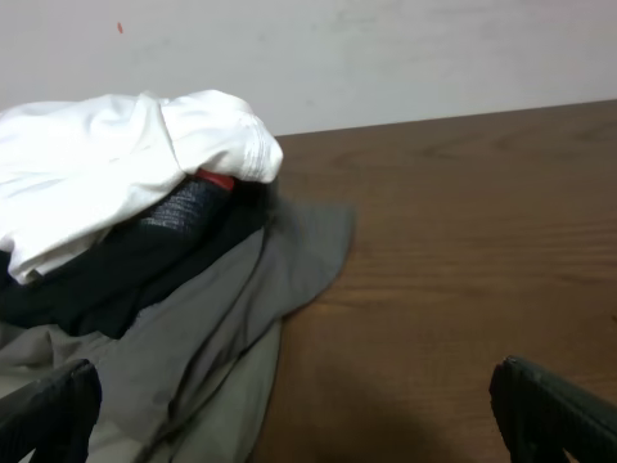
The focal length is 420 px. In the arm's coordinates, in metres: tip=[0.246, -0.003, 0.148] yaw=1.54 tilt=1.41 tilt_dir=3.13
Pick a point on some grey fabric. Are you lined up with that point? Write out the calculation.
Grey fabric: at (180, 374)
Spot straight below the gripper: below the picture
Gap right in the picture ≈ -0.067 m
Gap up in the picture ≈ 0.074 m
Picture right, in the arm's axes = (cos(yaw), sin(yaw)) = (cos(1.54), sin(1.54)) = (0.031, 1.000)
Picture up, in the arm's axes = (-sin(yaw), cos(yaw)) = (-1.000, 0.031)
Move = gap right × picture right + gap up × picture up = -0.067 × (0.031, 1.000) + 0.074 × (-1.000, 0.031) = (-0.076, -0.065) m
Target = tip + move = (0.246, -0.003) + (-0.076, -0.065) = (0.170, -0.068) m
Distance to move = √((-0.076)² + (-0.065)²) = 0.100 m
Lined up (within 0.02 m)? 0.100 ≥ 0.02, so no
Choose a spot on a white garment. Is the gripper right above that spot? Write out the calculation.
White garment: at (103, 160)
Spot straight below the gripper: below the picture
Gap right in the picture ≈ -0.120 m
Gap up in the picture ≈ 0.173 m
Picture right, in the arm's axes = (cos(yaw), sin(yaw)) = (cos(1.54), sin(1.54)) = (0.031, 1.000)
Picture up, in the arm's axes = (-sin(yaw), cos(yaw)) = (-1.000, 0.031)
Move = gap right × picture right + gap up × picture up = -0.120 × (0.031, 1.000) + 0.173 × (-1.000, 0.031) = (-0.177, -0.115) m
Target = tip + move = (0.246, -0.003) + (-0.177, -0.115) = (0.069, -0.118) m
Distance to move = √((-0.177)² + (-0.115)²) = 0.211 m
Lined up (within 0.02 m)? 0.211 ≥ 0.02, so no
